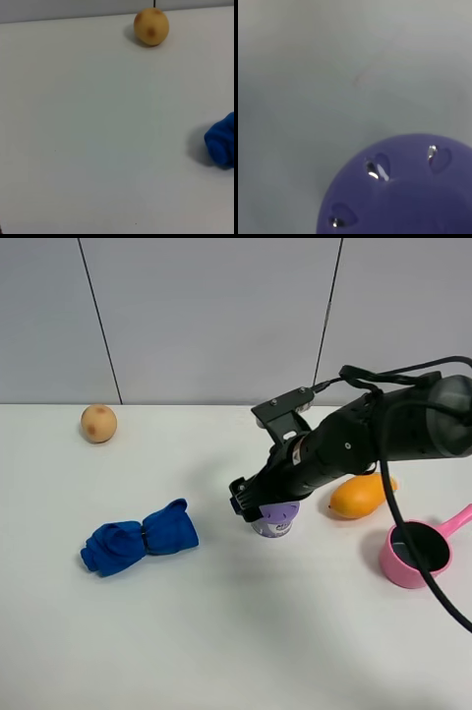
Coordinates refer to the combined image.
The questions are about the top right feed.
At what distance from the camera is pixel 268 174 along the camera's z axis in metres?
0.19

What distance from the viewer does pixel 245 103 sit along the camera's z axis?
0.634 ft

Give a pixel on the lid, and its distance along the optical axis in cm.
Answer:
(422, 210), 13.3 cm

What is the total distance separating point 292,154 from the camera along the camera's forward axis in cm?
18.9

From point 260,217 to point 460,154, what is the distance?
10.1 centimetres

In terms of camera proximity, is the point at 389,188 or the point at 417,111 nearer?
the point at 389,188

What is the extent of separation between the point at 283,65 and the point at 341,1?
0.04m

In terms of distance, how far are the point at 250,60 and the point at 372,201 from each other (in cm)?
10.2

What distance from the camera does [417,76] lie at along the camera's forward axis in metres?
0.19

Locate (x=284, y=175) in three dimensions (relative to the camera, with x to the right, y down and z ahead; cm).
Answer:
(-3.4, 2.8, 18.7)

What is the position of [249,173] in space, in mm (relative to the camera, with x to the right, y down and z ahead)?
(-50, 27, 188)

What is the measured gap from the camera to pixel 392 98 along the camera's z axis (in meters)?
0.19

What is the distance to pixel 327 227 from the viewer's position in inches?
5.39

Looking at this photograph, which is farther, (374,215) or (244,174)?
(244,174)

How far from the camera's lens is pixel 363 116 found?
7.52 inches

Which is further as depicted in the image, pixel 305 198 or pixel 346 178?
pixel 305 198

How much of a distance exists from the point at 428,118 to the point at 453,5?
0.06 metres

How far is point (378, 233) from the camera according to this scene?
13.3 cm
